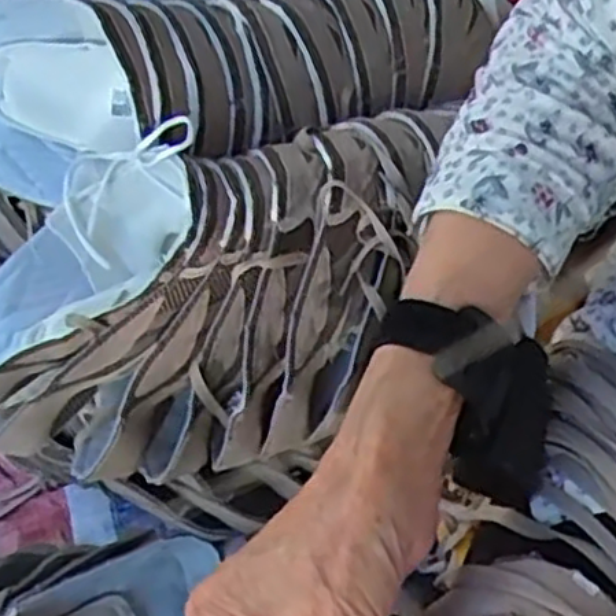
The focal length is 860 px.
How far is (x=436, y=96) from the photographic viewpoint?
754 millimetres

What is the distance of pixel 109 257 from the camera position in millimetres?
707

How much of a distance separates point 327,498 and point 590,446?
130 millimetres

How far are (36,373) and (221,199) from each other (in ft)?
0.559

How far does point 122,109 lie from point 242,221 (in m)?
0.232

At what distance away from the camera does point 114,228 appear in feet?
2.292

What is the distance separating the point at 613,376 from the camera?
39.2 cm

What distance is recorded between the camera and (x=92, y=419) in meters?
0.683

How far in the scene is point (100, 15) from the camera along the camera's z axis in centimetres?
67.1

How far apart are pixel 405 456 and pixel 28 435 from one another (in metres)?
0.355

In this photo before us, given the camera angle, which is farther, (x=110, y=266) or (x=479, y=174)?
(x=110, y=266)

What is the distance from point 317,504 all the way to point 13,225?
2.104ft

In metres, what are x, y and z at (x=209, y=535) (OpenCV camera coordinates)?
(-0.088, 0.203, 0.770)

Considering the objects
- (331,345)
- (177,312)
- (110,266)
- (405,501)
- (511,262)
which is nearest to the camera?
(405,501)

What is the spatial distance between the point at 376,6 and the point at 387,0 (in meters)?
0.013

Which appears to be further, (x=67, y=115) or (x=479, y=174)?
(x=67, y=115)

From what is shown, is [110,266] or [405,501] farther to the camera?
[110,266]

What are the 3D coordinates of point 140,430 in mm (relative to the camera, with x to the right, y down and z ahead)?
(-116, 84, 599)

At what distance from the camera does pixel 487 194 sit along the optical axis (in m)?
0.357

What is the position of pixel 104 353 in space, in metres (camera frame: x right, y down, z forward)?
(-0.135, 0.030, 0.577)

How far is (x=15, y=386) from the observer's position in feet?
1.874

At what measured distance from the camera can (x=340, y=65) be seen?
0.735 metres

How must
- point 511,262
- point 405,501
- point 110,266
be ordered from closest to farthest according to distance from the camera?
point 405,501
point 511,262
point 110,266
